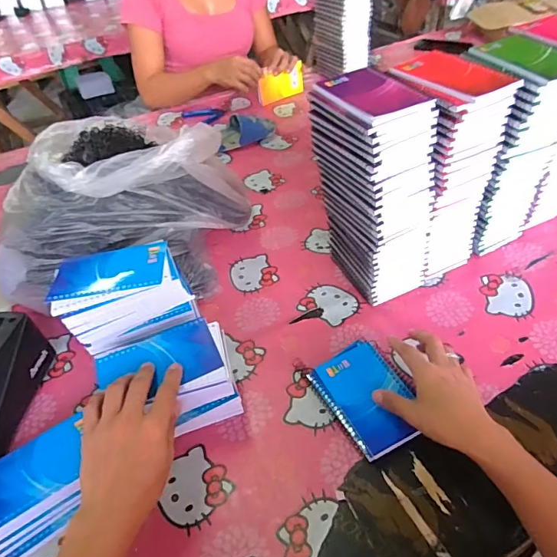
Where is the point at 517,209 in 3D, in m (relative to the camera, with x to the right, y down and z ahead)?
(0.372, -0.107, 0.678)

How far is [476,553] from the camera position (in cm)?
42.2

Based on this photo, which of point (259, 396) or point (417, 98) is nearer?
point (417, 98)

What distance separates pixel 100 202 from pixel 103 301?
18.1 cm

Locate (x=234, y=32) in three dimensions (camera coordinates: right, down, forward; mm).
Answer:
(-126, -714, 1311)

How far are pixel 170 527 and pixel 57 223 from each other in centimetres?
39.8

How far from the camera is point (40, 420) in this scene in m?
0.594

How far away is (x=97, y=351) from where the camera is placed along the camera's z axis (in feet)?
1.839

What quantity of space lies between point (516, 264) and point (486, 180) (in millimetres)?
171

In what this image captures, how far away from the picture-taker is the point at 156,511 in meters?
0.492

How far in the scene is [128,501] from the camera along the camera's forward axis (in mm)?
390

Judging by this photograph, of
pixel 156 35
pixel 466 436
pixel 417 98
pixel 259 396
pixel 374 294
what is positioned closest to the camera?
pixel 466 436

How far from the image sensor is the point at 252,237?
2.680 ft

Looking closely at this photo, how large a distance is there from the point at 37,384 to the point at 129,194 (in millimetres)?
285

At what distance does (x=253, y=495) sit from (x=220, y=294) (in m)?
0.313

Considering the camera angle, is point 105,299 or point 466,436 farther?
point 105,299

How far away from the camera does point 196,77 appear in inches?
45.94

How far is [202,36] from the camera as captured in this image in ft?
4.153

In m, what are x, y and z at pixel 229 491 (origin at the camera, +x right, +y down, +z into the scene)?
(-0.054, 0.233, 0.497)

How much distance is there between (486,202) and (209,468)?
20.19 inches

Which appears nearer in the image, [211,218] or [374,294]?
[374,294]

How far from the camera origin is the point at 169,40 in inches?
49.34

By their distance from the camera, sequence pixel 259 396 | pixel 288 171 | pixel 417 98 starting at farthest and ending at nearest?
1. pixel 288 171
2. pixel 259 396
3. pixel 417 98
